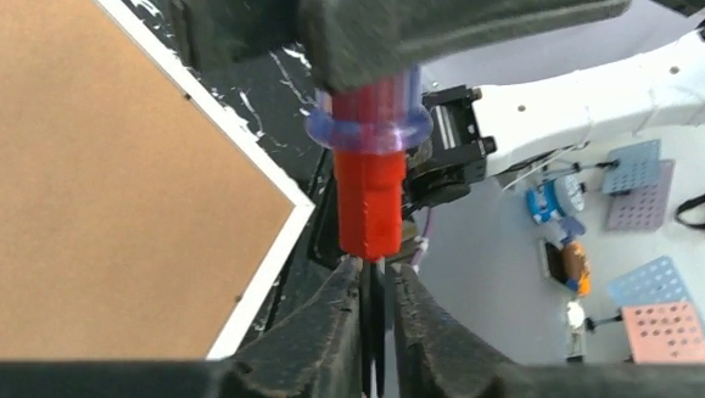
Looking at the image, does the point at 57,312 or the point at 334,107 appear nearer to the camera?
the point at 334,107

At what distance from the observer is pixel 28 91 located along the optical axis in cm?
32.0

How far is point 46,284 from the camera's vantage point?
288 millimetres

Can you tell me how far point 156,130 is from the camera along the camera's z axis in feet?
1.231

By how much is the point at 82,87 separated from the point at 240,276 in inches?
6.34

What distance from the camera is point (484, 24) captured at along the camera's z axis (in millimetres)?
85

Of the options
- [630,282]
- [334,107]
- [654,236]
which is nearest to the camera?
[334,107]

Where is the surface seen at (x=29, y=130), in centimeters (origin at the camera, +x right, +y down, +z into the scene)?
(-18.4, -3.9, 31.2)

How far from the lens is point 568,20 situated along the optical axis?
95 millimetres

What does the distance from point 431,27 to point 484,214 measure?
0.669m

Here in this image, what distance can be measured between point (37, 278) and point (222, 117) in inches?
7.42

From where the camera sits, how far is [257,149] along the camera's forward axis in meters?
0.443

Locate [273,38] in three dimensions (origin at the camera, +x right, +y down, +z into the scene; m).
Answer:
(-0.013, -0.027, 0.089)

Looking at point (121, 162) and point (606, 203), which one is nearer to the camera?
point (121, 162)

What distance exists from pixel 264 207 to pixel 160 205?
8.8cm

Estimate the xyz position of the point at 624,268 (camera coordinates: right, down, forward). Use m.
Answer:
(1.289, 0.329, 2.402)

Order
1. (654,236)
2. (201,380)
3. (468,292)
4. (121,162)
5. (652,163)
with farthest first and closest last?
(652,163)
(654,236)
(468,292)
(121,162)
(201,380)

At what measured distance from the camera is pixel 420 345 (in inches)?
3.23

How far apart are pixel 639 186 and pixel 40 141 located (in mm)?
2807

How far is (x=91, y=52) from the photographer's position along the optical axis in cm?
36.0

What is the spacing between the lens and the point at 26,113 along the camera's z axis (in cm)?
31.3

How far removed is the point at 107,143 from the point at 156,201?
4.7 cm

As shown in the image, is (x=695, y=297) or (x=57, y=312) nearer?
(x=57, y=312)
